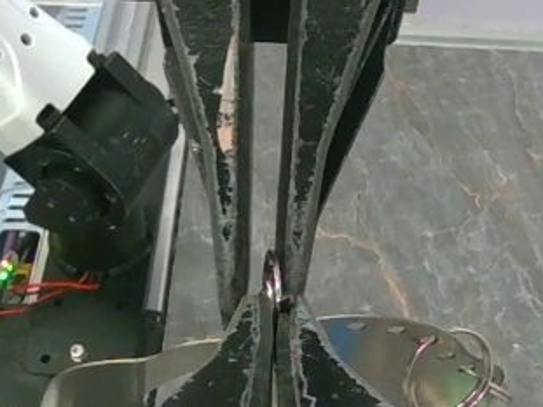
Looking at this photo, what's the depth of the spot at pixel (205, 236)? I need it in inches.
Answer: Estimated at 21.0 inches.
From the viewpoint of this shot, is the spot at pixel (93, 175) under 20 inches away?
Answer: Yes.
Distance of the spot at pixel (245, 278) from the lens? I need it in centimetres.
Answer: Looks like 15.9 centimetres.
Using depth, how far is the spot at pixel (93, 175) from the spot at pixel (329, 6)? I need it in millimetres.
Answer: 283 millimetres or so.
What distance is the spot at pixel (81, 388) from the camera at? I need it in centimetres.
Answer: 45.3 centimetres from the camera.
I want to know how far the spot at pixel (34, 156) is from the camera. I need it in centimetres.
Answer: The camera is 40.1 centimetres from the spot at pixel (34, 156).
